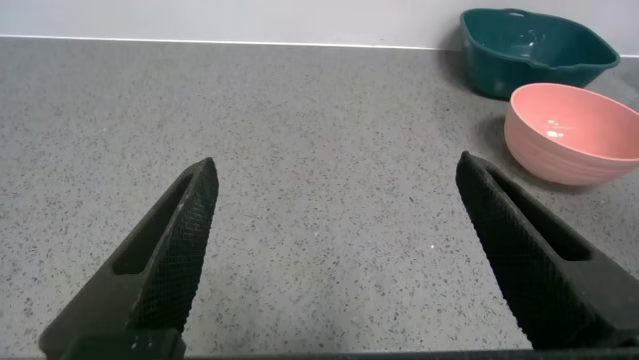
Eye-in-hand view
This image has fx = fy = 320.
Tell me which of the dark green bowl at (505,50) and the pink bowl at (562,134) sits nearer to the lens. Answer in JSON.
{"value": "pink bowl"}
